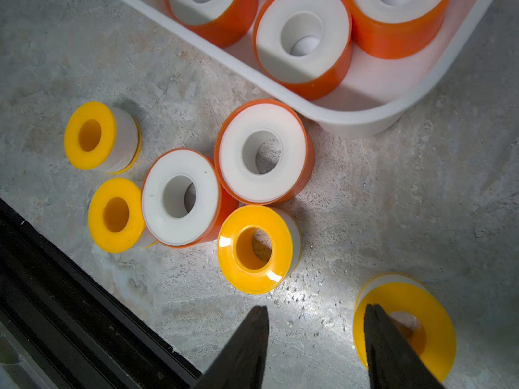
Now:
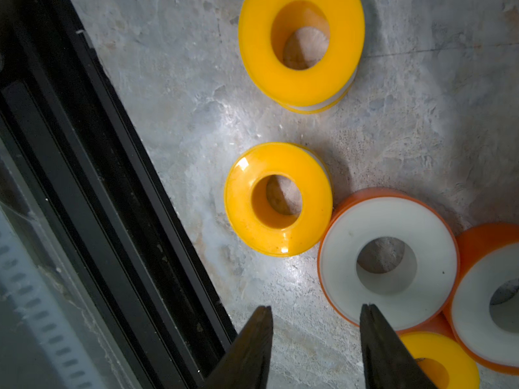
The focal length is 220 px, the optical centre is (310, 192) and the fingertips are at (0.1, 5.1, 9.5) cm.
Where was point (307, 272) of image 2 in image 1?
[180, 253]
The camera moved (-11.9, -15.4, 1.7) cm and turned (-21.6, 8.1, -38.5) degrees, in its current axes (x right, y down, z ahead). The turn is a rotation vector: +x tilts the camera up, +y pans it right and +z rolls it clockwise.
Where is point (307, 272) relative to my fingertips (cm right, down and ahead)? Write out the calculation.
In image 1: (180, 253)
Lens distortion: small
With the camera's turn undone = (180, 253) rotated by (21.6, -8.1, 38.5) degrees = (146, 57)
Shift in y = 57 - 272 = -215 px
Pixels from centre = 57 - 192 = -135 px
Depth = (focal length * move down - pixels from centre * move ahead) / shift = (220 * (-15.4) - (-135) * 1.7) / (-215) = (-3388 - (-229.5)) / (-215) = -3158.5 / (-215) = 14.7 cm
Right of the camera: about -0.3 cm
Down from the camera: about 5.0 cm
Offset = (right, down, depth) - fingertips = (-0.3, 5.0, 14.7) - (0.1, 5.1, 9.5) = (-0.4, -0.1, 5.2) cm
Would closing now pinch that exact spot? no
